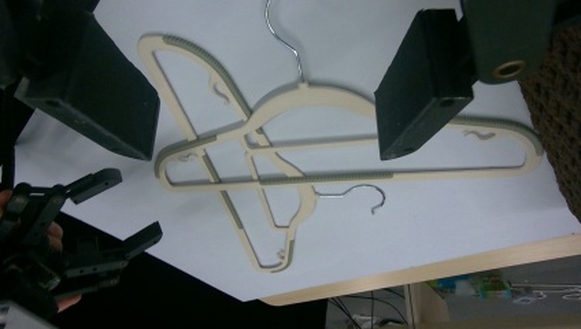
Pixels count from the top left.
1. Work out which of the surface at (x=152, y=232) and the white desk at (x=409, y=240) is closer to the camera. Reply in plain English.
It looks like the surface at (x=152, y=232) is nearer.
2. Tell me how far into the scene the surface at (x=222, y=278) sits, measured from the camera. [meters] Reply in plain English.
The depth is 0.593 m.
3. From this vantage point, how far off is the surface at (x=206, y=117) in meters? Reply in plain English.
0.301 m, roughly.
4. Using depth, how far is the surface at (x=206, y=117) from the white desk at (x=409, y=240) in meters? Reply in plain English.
Roughly 0.311 m.
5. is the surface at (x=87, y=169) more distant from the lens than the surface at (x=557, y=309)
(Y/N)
N
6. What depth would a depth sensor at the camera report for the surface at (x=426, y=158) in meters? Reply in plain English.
I'd say 0.299 m.
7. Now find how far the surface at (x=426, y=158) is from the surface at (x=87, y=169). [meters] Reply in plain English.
It's about 0.420 m.
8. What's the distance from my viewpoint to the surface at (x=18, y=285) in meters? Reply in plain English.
Approximately 0.230 m.
